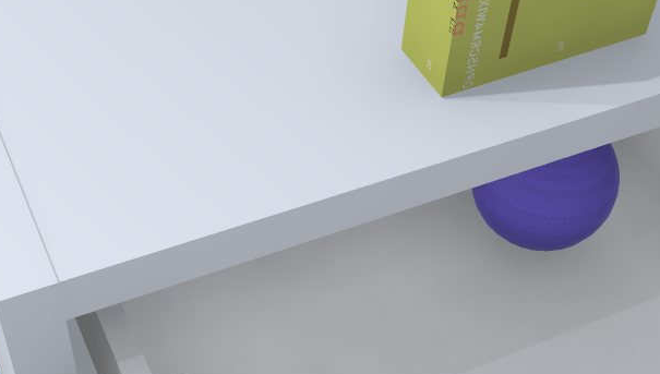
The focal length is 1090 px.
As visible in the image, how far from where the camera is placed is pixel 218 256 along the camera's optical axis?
0.326 metres

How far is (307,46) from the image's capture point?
1.242 ft

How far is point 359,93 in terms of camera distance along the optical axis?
363 millimetres

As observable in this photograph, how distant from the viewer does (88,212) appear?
320 millimetres

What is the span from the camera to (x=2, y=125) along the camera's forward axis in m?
0.343

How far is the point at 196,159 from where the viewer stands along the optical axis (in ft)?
1.108

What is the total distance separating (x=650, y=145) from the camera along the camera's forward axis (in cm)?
46.6

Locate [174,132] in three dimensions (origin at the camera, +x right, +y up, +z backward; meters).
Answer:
(-0.049, 0.017, -0.345)

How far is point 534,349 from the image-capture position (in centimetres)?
40.3

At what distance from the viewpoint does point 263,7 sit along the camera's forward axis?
39.2 centimetres
